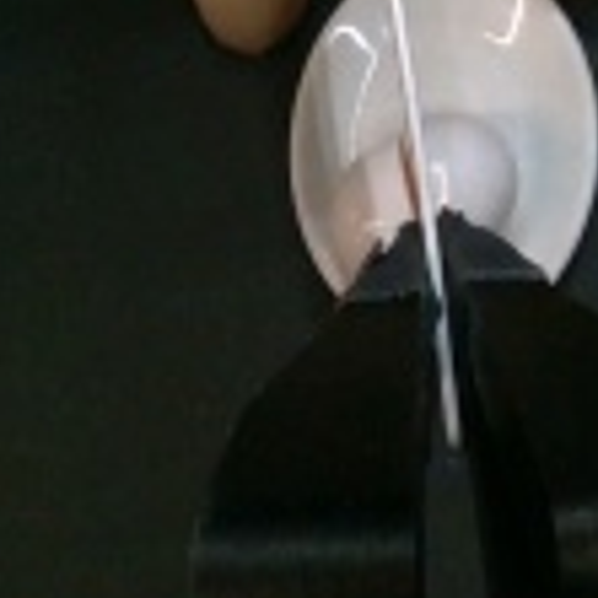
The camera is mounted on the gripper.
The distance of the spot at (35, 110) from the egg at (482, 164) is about 7.0 in.
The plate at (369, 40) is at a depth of 11.2 in.
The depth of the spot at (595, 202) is 10.3 in.
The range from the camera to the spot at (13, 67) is 13.3 in.
